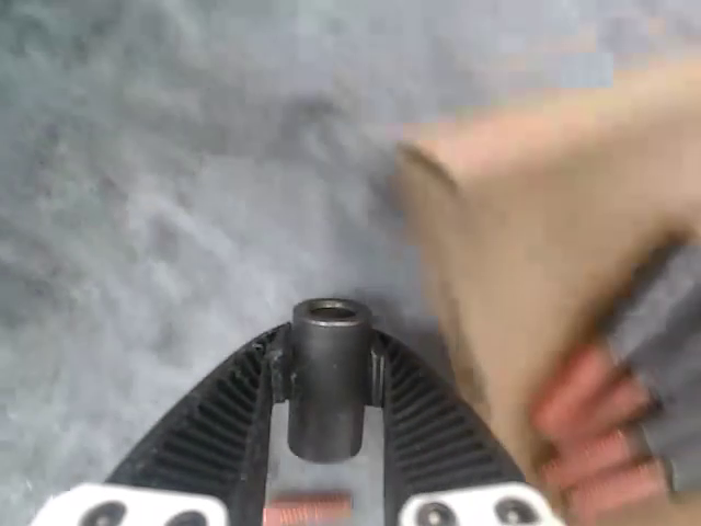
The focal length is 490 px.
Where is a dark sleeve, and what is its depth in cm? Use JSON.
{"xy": [326, 385], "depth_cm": 11.6}
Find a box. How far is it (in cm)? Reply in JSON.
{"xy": [525, 264], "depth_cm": 14.3}
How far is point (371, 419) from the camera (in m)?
0.149
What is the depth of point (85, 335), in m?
0.128
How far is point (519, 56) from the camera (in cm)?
12.3
